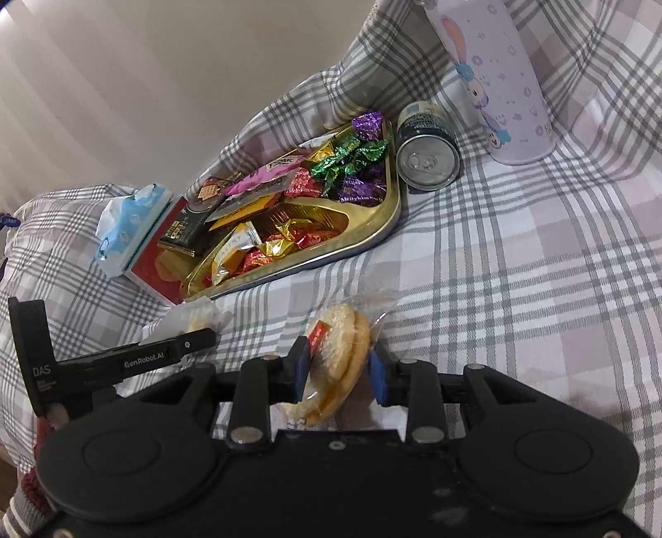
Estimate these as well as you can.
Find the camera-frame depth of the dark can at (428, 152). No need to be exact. About 24 cm from the camera.
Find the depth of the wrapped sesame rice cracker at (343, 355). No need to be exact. About 13 cm from the camera.
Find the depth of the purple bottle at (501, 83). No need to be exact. About 17 cm from the camera.
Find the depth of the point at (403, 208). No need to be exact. About 26 cm from the camera.
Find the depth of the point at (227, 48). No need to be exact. About 30 cm from the camera.
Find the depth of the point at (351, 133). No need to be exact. About 31 cm from the camera.
